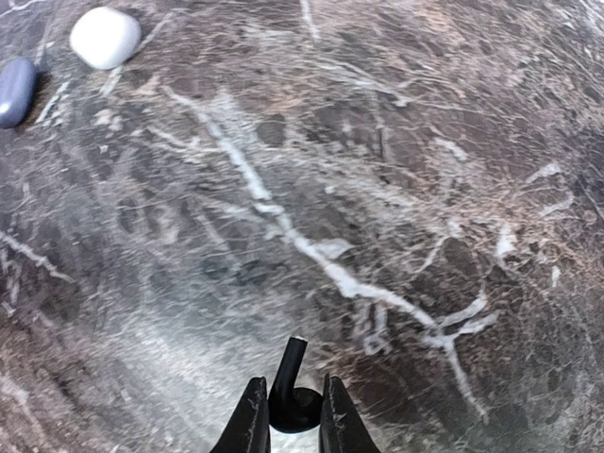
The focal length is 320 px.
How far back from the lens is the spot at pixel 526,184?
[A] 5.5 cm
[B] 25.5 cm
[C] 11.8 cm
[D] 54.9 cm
[C] 11.8 cm
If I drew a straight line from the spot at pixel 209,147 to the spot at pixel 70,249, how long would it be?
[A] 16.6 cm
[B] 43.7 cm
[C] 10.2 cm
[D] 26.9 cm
[C] 10.2 cm
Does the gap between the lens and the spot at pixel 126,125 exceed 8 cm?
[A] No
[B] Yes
[B] Yes
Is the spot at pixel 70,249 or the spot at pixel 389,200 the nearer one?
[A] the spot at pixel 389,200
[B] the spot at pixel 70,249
[A] the spot at pixel 389,200
